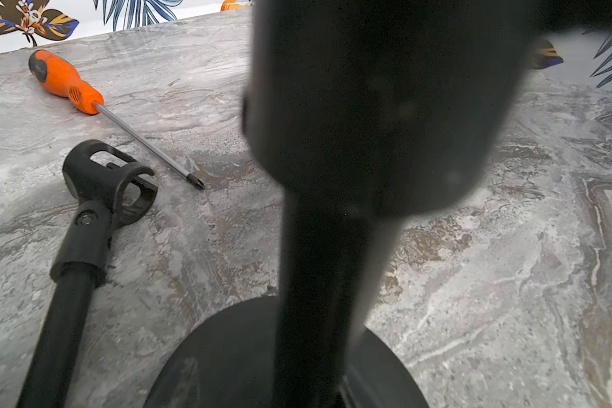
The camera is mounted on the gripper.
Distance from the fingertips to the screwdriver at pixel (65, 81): 31.2 cm.
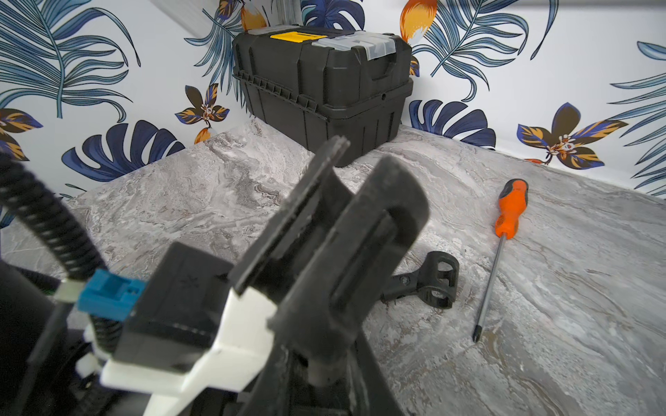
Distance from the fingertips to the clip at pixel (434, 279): 19.1 cm.
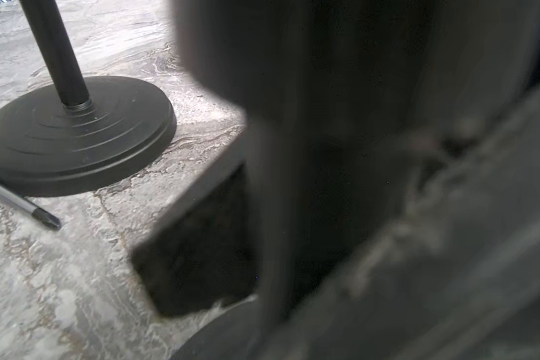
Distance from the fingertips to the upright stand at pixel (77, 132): 18.3 cm.
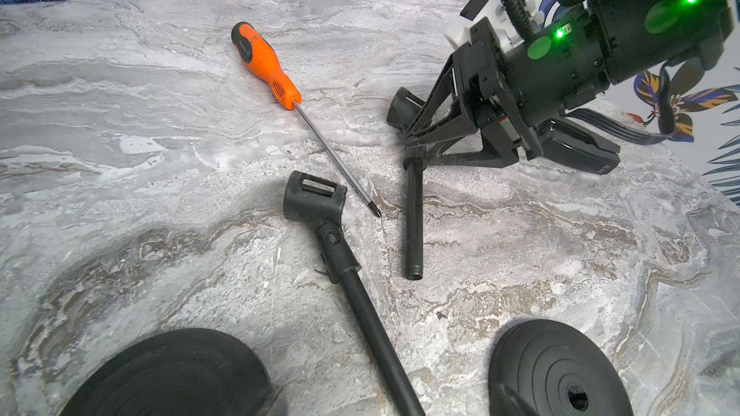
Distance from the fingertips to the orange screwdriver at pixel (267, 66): 32.2 cm.
